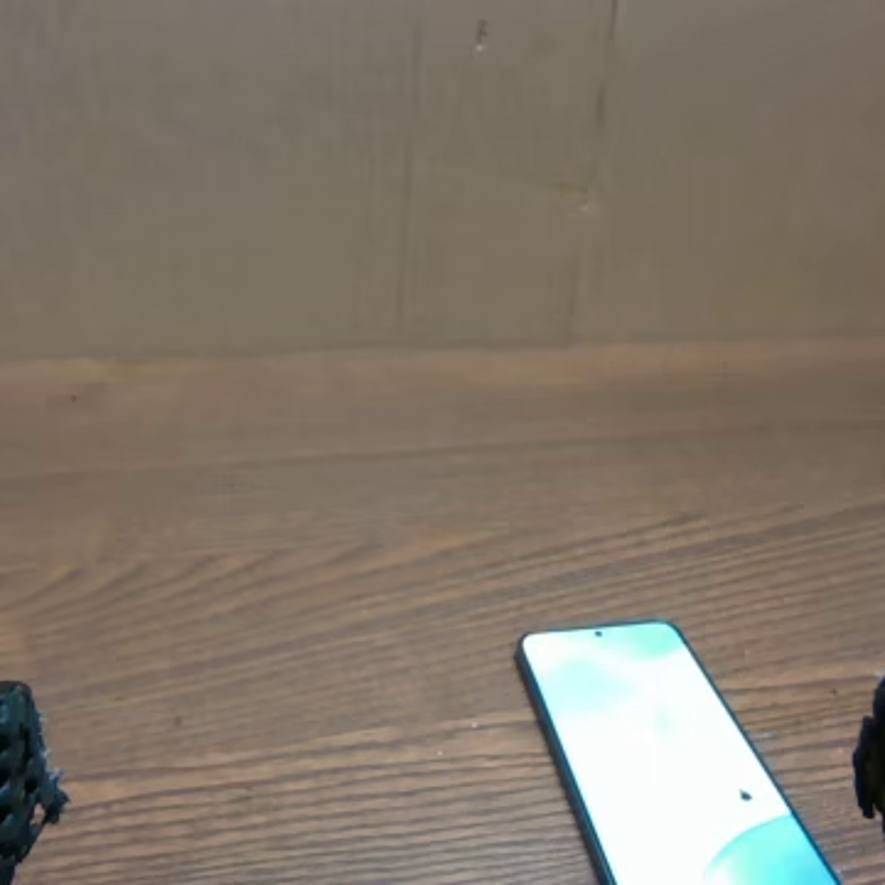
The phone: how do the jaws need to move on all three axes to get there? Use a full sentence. The move that takes the tool tip to the phone, in its own frame, is 8.9 centimetres right, 16.5 centimetres down and 12.4 centimetres forward.
